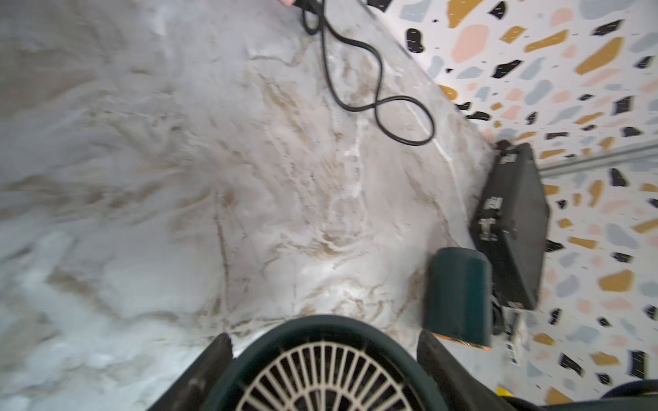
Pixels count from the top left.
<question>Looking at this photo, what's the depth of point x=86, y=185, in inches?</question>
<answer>5.4in</answer>
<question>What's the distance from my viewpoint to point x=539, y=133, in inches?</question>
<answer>21.6in</answer>
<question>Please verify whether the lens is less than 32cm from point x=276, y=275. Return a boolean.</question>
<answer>True</answer>
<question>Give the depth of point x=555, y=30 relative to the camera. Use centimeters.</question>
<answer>34.9cm</answer>
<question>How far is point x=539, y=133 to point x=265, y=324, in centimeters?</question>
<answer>71.6cm</answer>
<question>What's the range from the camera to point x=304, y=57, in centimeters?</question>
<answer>24.5cm</answer>
